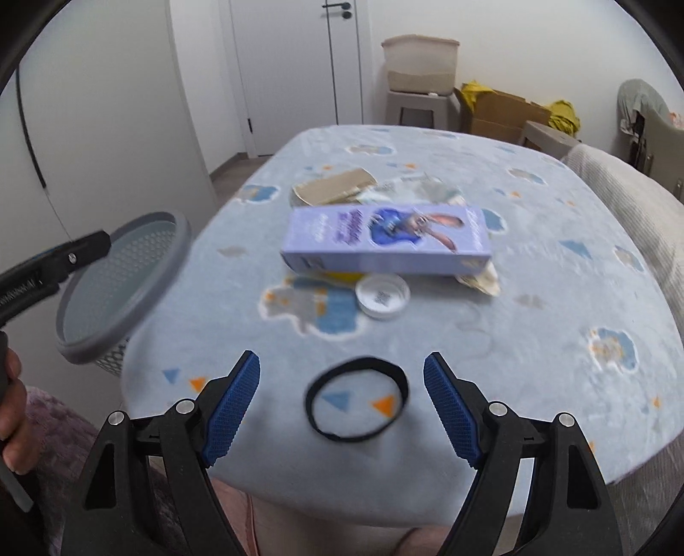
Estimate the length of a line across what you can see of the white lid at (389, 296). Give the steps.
Physical span ≈ 4.0 cm
Edge pixels: (357, 296), (409, 296)
Span in pixels = 409 − 357 = 52 px
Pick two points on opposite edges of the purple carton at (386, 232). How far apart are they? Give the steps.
Physical span ≈ 5.0 cm
Edge pixels: (385, 273), (387, 204)
Span in pixels = √((387 − 385)² + (273 − 204)²) = 69 px
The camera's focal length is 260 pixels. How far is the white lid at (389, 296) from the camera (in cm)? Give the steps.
Depth = focal length × physical span / span in pixels = 260 × 4.0 / 52 = 20.0 cm
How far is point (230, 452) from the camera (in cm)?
13.0
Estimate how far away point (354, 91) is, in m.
1.194
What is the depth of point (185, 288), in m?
0.228
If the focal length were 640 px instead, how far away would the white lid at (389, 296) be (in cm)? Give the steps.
Depth = focal length × physical span / span in pixels = 640 × 4.0 / 52 = 49.2 cm
